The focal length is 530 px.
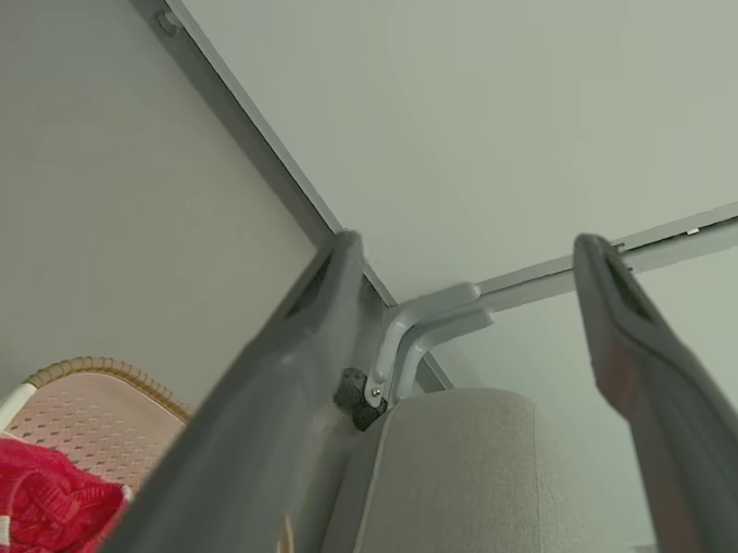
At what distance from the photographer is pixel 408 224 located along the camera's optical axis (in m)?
0.908

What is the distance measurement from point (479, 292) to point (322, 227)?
12.28 inches

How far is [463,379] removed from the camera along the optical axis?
43.98 inches

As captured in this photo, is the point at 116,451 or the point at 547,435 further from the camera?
the point at 547,435

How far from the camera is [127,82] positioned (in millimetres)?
753

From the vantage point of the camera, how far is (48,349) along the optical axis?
1.871 feet

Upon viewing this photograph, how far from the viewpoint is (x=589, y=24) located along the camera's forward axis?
0.653 m

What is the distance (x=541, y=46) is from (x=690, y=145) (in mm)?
274

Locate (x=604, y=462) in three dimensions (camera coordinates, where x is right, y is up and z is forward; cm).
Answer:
(55.6, -44.2, 118.4)

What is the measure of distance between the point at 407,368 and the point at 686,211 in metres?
0.564

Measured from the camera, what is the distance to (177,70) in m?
0.842

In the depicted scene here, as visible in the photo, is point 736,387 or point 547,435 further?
point 736,387

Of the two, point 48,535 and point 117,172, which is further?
point 117,172

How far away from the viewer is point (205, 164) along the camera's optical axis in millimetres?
838

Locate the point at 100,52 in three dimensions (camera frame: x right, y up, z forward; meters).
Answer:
(-0.348, 0.294, 0.729)

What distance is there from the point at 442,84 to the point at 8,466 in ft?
2.126

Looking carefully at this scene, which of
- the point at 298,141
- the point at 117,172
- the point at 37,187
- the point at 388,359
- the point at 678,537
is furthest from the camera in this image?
the point at 388,359

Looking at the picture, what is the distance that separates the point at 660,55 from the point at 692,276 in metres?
0.385

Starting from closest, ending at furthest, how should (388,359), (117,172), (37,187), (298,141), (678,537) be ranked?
(678,537), (37,187), (117,172), (298,141), (388,359)

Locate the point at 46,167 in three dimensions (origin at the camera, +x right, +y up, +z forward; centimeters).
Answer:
(-34.9, 12.0, 62.2)

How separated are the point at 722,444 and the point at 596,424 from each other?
1.192m

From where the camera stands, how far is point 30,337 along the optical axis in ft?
1.842

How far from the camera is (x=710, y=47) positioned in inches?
24.87
